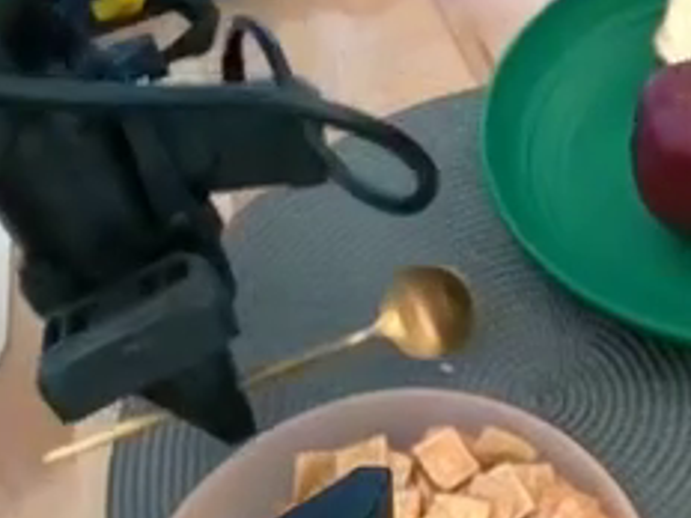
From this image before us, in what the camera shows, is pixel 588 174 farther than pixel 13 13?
Yes

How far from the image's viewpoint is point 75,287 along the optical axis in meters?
0.303

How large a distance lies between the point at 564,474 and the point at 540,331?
0.109 m

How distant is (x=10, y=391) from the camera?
47.2 centimetres

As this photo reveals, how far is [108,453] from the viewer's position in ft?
1.431

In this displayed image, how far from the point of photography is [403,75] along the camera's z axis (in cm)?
53.7

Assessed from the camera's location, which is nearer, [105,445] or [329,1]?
[105,445]

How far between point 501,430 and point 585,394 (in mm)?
82

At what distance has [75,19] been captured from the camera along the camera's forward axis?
27.6 centimetres

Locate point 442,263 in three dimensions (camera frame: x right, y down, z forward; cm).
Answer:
(4.6, 0.2, 44.4)

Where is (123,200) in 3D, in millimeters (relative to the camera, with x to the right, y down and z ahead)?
(-63, -16, 300)

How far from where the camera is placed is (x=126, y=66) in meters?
0.309

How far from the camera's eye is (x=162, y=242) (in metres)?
0.309

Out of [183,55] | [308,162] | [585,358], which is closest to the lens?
[308,162]

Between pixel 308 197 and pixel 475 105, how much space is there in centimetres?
9.8

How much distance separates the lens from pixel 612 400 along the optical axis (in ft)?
1.247

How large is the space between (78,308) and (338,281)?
0.173m

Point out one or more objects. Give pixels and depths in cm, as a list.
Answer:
- gold spoon (424, 314): 41.5 cm
